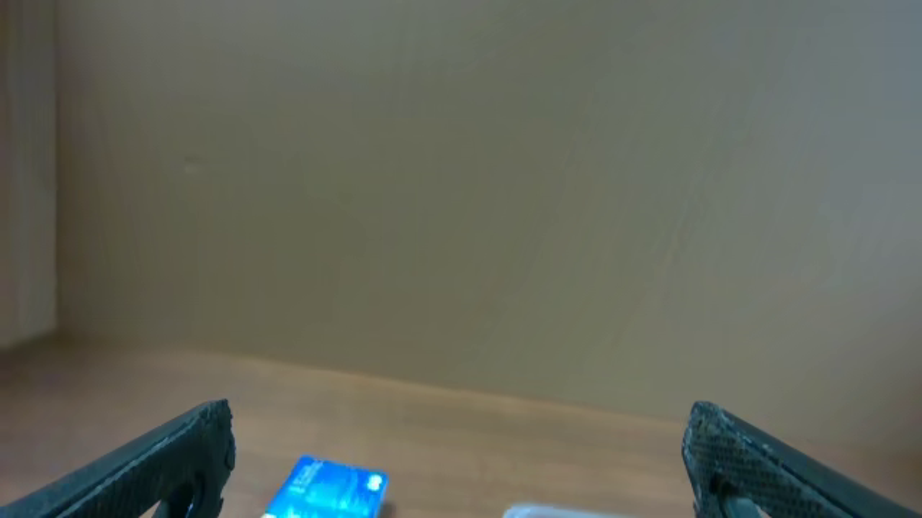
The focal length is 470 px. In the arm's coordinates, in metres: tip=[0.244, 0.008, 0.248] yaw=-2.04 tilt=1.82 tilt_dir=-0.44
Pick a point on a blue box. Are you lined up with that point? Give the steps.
Blue box: pixel (332, 489)
Spot straight below the gripper: below the picture
Error right in the picture ≈ -0.074 m
Error up in the picture ≈ 0.263 m
Picture right, in the arm's axes = (cos(yaw), sin(yaw)) = (cos(-2.04), sin(-2.04)) = (-0.452, -0.892)
Picture up, in the arm's axes = (-sin(yaw), cos(yaw)) = (0.892, -0.452)
Move = error right × picture right + error up × picture up = -0.074 × (-0.452, -0.892) + 0.263 × (0.892, -0.452) = (0.268, -0.053) m
Goal = tip + move = (0.244, 0.008) + (0.268, -0.053) = (0.512, -0.045) m
Length of the move = √(0.268² + (-0.053)²) = 0.273 m
Lined up (within 0.02 m)? 0.273 ≥ 0.02, so no
